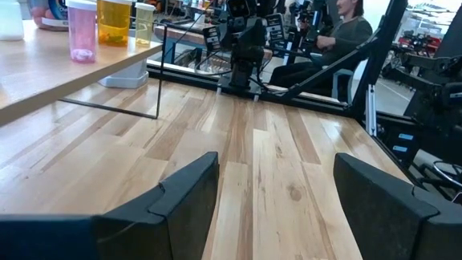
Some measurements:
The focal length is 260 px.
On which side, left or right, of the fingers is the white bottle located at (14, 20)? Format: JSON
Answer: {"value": "left"}
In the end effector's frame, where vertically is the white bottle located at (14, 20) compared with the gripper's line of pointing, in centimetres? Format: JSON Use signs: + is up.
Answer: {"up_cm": 6.2}
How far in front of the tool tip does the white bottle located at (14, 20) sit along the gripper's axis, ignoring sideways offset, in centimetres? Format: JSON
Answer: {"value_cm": 21.6}
